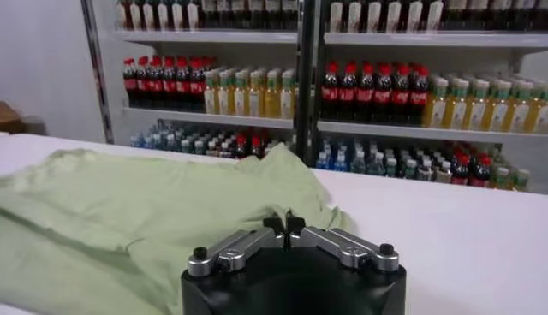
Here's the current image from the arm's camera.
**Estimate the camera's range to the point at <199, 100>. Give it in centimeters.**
137.3 cm

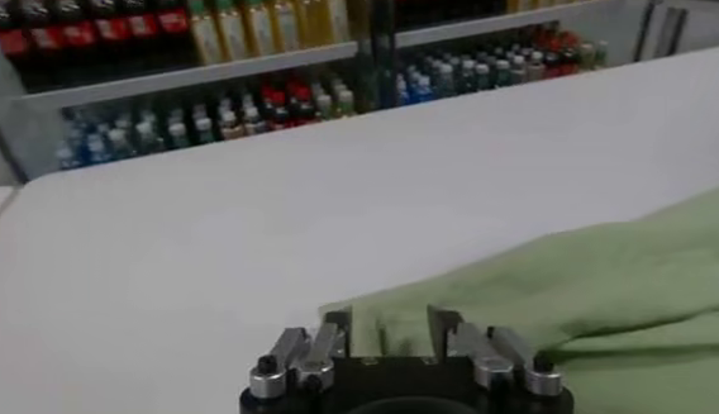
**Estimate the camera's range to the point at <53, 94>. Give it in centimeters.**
105.0 cm

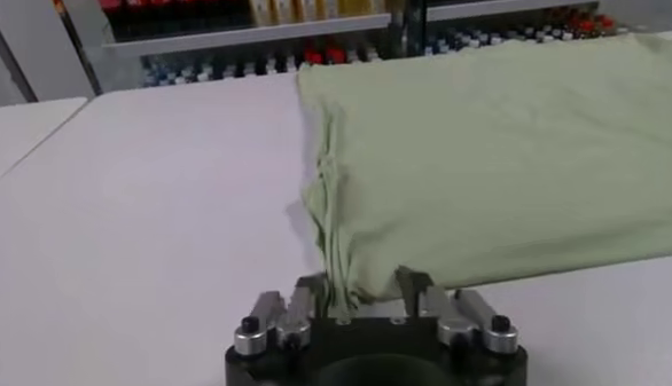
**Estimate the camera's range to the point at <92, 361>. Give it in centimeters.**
21.9 cm

